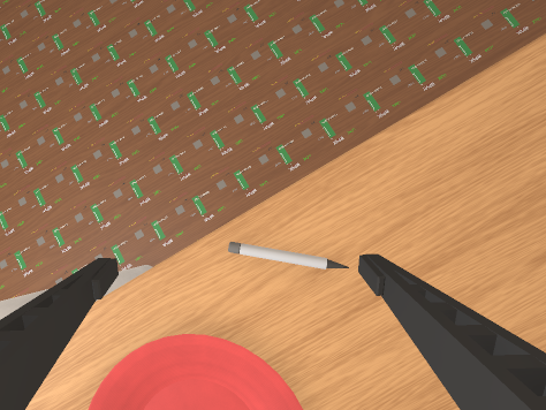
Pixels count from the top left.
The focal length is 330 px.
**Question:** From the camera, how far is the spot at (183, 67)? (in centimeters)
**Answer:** 119.9 cm

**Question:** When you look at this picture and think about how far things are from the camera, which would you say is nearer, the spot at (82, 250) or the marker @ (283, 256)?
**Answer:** the marker @ (283, 256)

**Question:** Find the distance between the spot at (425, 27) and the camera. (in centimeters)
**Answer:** 119.7 cm

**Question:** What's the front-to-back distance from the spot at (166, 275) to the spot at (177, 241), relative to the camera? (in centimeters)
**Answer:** 78.8 cm

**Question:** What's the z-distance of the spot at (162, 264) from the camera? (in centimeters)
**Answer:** 35.9 cm

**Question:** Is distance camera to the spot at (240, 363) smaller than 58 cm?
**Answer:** yes

